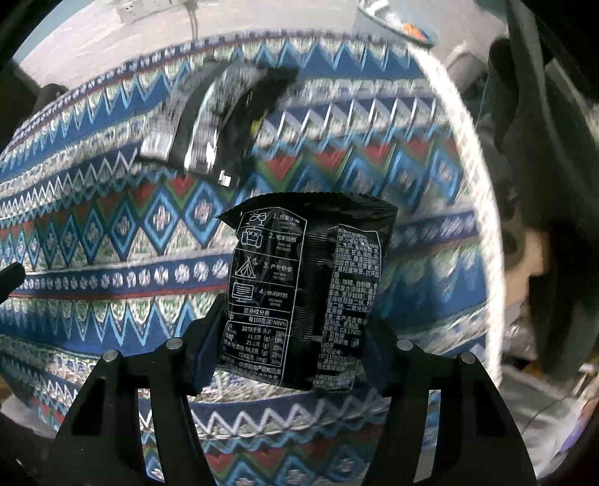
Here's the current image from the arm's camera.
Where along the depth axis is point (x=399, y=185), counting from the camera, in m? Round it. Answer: approx. 0.16 metres
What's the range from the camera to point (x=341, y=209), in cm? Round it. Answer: approx. 10 centimetres
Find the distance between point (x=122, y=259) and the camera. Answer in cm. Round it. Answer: approx. 15 centimetres
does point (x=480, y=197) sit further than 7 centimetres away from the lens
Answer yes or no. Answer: yes
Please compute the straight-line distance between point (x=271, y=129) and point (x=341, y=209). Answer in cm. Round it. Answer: approx. 10 centimetres
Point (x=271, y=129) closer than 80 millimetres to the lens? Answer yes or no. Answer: no
